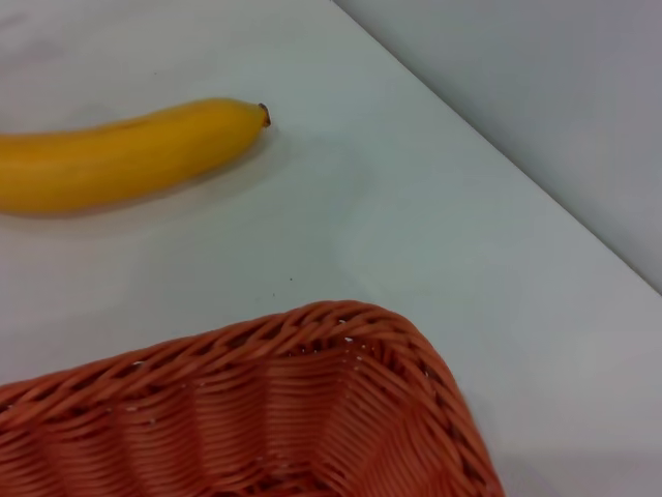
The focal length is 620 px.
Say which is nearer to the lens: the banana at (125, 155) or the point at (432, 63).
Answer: the banana at (125, 155)
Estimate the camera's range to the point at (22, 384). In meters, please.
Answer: 0.199 meters
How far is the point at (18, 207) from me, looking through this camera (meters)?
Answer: 0.306 meters
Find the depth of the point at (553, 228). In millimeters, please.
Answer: 358 millimeters
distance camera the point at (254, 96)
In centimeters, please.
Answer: 38.5 centimeters
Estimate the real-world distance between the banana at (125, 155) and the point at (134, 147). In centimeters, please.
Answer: 0.6 centimeters
